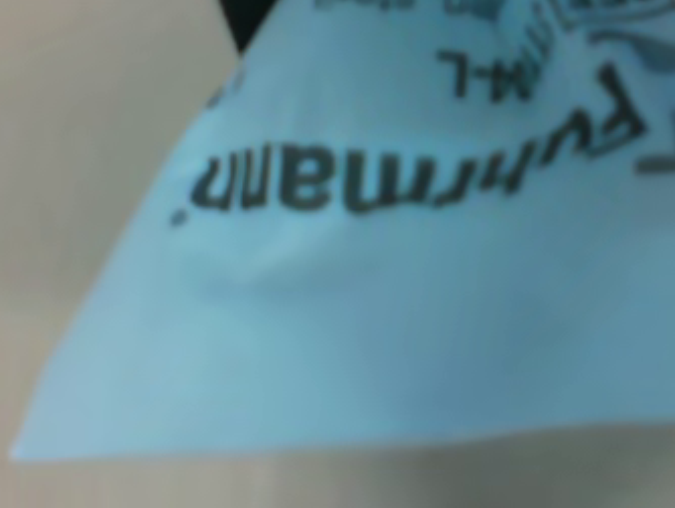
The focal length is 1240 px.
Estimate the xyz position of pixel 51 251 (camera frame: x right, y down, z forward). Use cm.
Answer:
(-4.3, 0.0, 18.9)

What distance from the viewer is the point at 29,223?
19.3 centimetres

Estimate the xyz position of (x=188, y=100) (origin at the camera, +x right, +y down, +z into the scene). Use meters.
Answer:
(-0.024, -0.025, 0.201)

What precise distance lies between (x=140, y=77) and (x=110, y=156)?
0.016 metres

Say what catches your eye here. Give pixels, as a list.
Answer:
- cotton packet (463, 235)

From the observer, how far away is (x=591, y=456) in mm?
160

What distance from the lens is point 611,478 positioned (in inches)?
6.21

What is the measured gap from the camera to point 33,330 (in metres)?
0.182

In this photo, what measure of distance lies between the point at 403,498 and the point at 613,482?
27 mm

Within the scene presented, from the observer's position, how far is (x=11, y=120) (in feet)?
0.671

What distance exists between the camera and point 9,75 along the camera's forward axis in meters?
0.210

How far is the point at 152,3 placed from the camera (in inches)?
8.43

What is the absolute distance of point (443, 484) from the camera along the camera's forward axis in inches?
6.34
